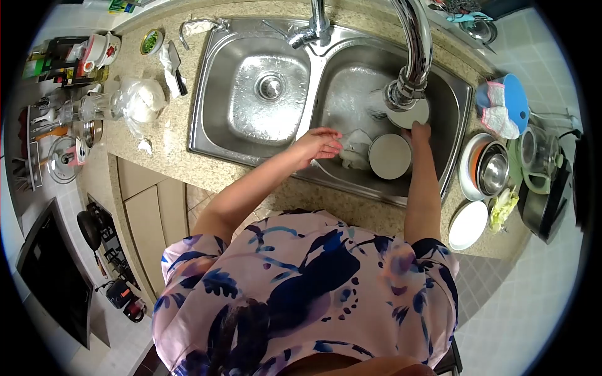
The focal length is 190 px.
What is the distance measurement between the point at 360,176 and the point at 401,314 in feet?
1.573

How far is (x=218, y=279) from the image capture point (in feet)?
0.581

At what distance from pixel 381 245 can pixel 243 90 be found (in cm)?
62.9

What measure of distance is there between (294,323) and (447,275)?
0.212m

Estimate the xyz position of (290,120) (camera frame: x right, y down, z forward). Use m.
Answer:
(-0.012, -0.211, 0.624)

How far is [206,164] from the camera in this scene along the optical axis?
1.732 ft

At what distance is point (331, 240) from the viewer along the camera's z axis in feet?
0.889

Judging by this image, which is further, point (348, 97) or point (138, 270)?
point (138, 270)

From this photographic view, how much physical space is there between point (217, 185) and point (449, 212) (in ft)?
2.338

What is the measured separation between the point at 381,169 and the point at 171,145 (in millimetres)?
681

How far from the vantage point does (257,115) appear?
24.78 inches

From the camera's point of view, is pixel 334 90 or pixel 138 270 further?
pixel 138 270

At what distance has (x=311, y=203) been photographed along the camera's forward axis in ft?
1.670

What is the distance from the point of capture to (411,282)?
0.185 meters

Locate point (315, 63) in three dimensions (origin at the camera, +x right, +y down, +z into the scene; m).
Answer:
(0.054, -0.305, 0.420)

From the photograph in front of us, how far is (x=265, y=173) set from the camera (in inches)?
14.64

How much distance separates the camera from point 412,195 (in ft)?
1.254

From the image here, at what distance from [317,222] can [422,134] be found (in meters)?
0.380

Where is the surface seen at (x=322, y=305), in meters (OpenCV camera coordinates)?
(0.030, 0.131, 0.176)

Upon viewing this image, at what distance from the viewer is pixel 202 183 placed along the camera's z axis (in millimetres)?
548
